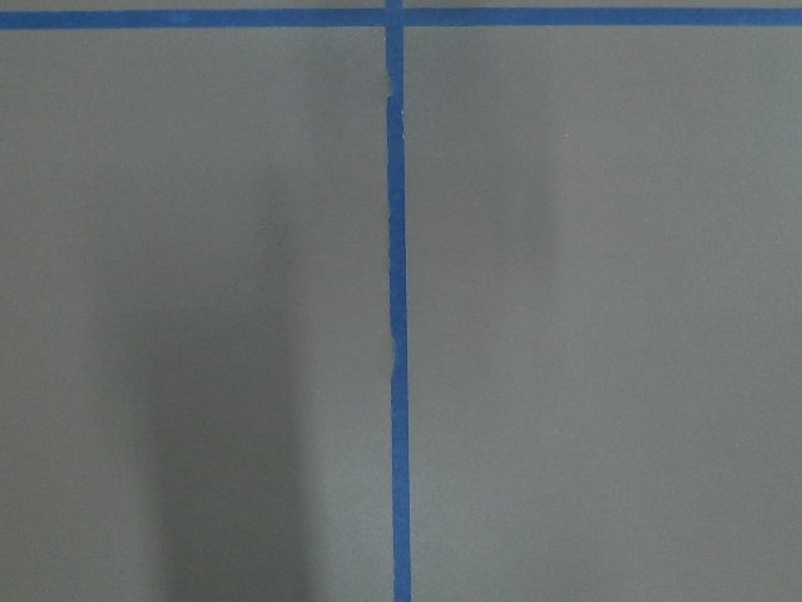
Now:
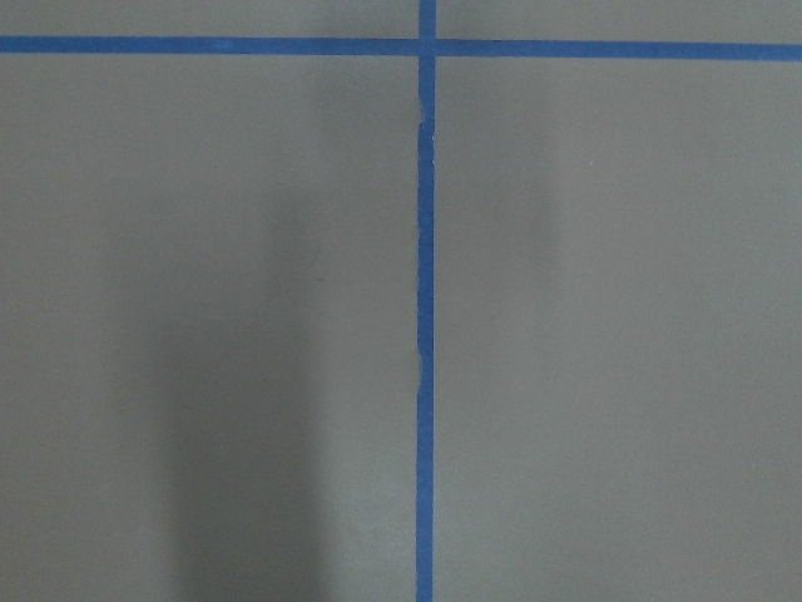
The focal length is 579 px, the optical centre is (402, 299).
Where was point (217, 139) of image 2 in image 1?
[177, 118]
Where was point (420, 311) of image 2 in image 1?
[392, 293]
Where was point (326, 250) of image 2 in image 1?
[293, 231]
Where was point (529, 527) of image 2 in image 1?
[509, 512]
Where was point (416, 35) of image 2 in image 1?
[383, 4]
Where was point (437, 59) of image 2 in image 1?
[406, 29]
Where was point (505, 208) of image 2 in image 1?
[479, 184]
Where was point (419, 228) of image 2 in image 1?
[389, 207]
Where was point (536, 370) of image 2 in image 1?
[514, 351]
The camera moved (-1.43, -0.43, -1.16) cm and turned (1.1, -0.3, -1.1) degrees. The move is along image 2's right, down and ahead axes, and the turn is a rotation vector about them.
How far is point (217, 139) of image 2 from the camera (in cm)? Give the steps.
Match in image 1: (177, 118)
Lens distortion: small
Without the rotation = (177, 118) rotated by (-1.1, 0.3, 1.1) degrees = (185, 126)
Shift in x = 185 − 217 = -32 px
Pixels from centre = 185 − 402 = -217 px
Depth = (focal length × move right − pixels from centre × move ahead) ÷ shift = (579 × (-1.43) − (-217) × (-1.16)) ÷ (-32) = (-827.97 − 251.72) ÷ (-32) = -1079.69 ÷ (-32) = 33.7 cm
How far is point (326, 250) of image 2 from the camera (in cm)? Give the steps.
Match in image 1: (293, 231)
Lens distortion: small
Without the rotation = (293, 231) rotated by (-1.1, 0.3, 1.1) degrees = (298, 240)
Shift in x = 298 − 326 = -28 px
Pixels from centre = 298 − 402 = -104 px
Depth = (focal length × move right − pixels from centre × move ahead) ÷ shift = (579 × (-1.43) − (-104) × (-1.16)) ÷ (-28) = (-827.97 − 120.64) ÷ (-28) = -948.61 ÷ (-28) = 33.9 cm
